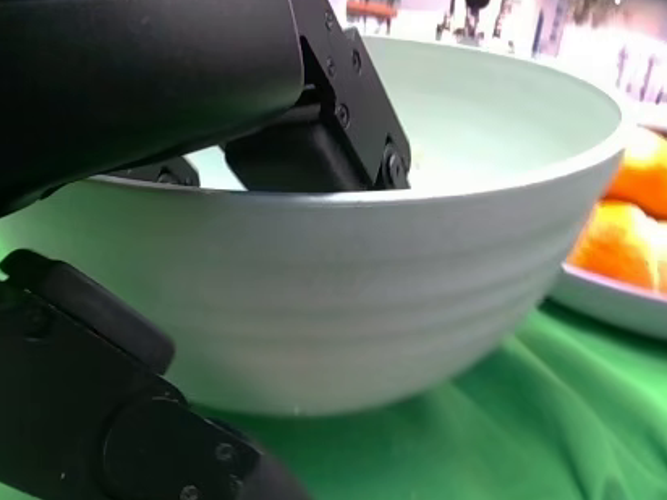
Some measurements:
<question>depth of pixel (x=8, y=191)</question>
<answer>About 7.2 cm from the camera.</answer>
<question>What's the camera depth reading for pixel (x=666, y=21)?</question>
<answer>Roughly 503.7 cm from the viewpoint.</answer>
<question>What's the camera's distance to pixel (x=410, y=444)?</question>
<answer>It's roughly 19.4 cm from the lens.</answer>
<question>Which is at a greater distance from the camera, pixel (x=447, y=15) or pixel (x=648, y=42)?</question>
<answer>Probably pixel (x=648, y=42).</answer>
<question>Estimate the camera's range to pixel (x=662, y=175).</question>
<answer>Its depth is about 31.6 cm.</answer>
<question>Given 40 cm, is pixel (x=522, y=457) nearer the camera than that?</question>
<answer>Yes.</answer>
